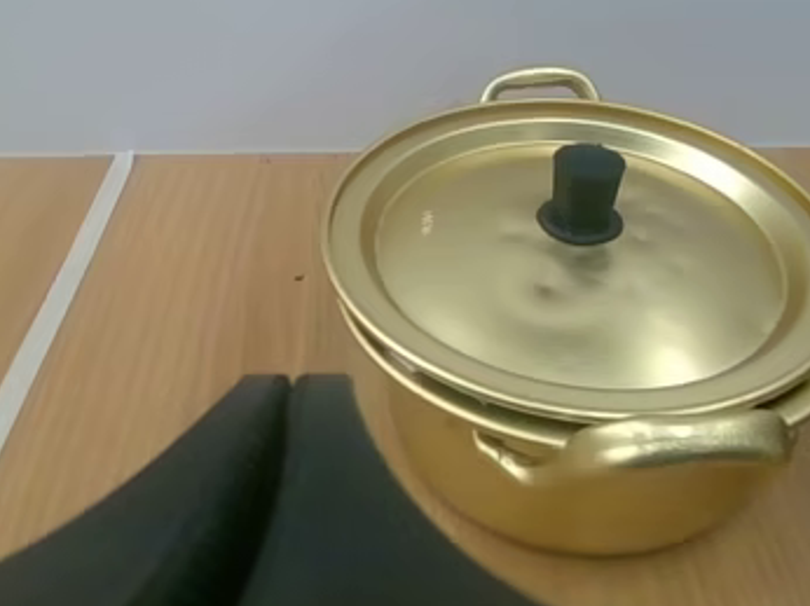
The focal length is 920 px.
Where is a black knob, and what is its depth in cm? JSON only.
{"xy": [584, 193], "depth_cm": 28.4}
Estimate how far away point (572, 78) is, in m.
0.372
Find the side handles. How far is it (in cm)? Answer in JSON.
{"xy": [668, 445], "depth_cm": 20.1}
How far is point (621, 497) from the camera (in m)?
0.251
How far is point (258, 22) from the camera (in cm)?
47.1
